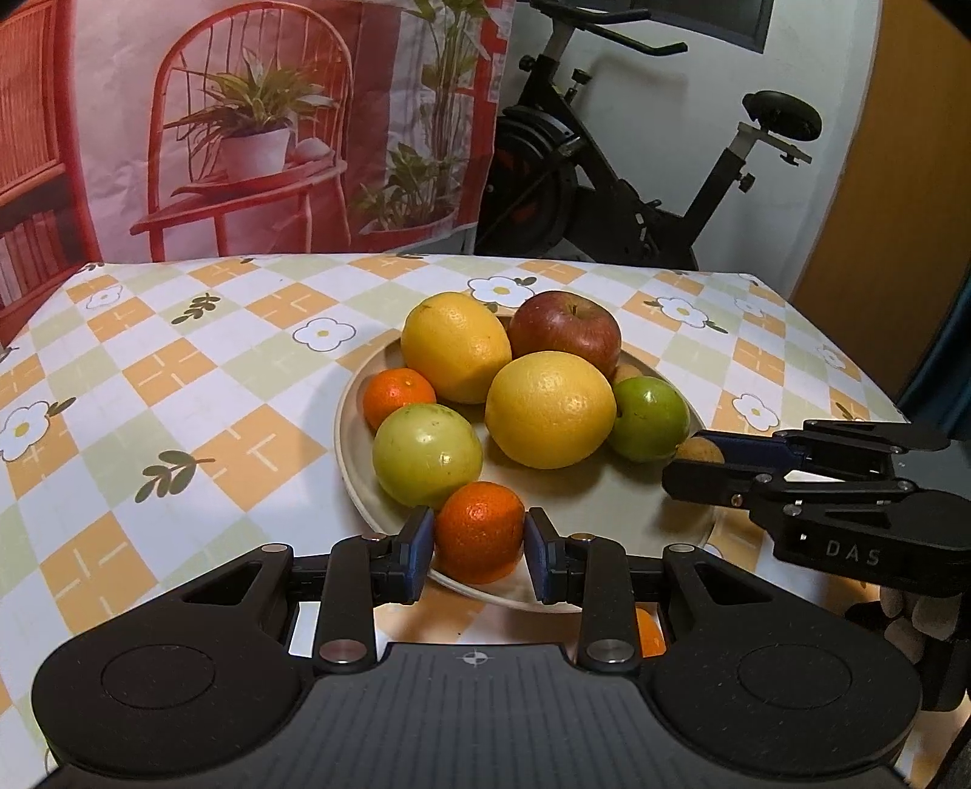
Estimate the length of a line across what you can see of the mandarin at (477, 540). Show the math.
True size ~ 3.6 cm
Edges: (475, 584), (482, 481)
Size in the image = sqrt((482 - 475)**2 + (584 - 481)**2) = 103 px
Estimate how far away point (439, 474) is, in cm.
18.1
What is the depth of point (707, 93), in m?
0.97
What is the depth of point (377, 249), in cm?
102.3
